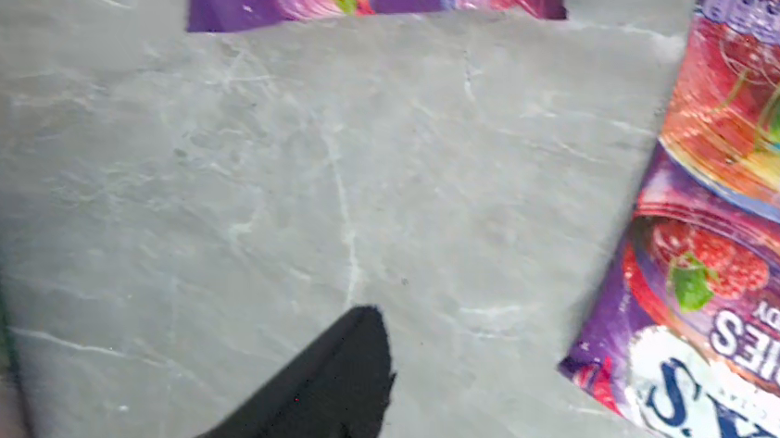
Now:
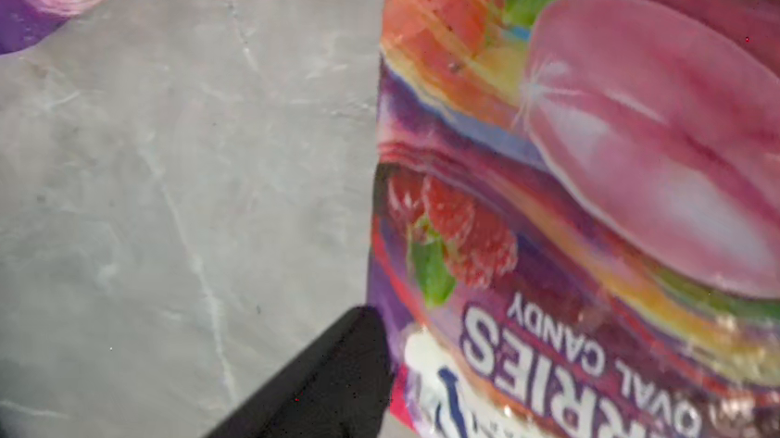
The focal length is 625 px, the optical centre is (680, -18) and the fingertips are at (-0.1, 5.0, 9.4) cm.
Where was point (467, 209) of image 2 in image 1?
[728, 249]
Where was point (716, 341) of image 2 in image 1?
out of view
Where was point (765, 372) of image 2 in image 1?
out of view
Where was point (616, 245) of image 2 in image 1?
out of view
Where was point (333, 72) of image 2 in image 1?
[544, 117]
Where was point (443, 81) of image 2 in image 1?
[717, 168]
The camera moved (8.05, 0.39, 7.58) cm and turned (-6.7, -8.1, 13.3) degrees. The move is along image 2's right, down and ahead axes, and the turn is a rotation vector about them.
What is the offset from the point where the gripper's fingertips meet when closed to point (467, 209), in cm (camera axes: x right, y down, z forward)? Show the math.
Same point in image 1: (728, 249)
Lens distortion: small
Without the rotation = (728, 249) rotated by (6.7, 8.1, -13.3) degrees = (866, 145)
Parallax in x = 866 - 467 = 399 px
Pixels from centre = 866 - 680 = 186 px
Depth = (focal length * move right - pixels from centre * move ahead) / parallax = (625 * 8.05 - 186 * 7.58) / 399 = (5031.25 - 1409.88) / 399 = 3621.37 / 399 = 9.1 cm
Right of the camera ≈ -3.1 cm
Down from the camera ≈ 3.1 cm
Offset = (right, down, depth) - fingertips = (-3.1, 3.1, 9.1) - (-0.1, 5.0, 9.4) = (-3.0, -1.9, -0.3) cm
Between the fingers? no
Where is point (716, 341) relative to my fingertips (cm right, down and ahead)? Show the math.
Same point in image 1: out of view, so can't triangulate
Depth ≈ 8.6 cm
Right of the camera ≈ 0.5 cm
Down from the camera ≈ 4.6 cm
Offset = (right, down, depth) - fingertips = (0.5, 4.6, 8.6) - (-0.1, 5.0, 9.4) = (0.6, -0.4, -0.8) cm
Between the fingers? yes
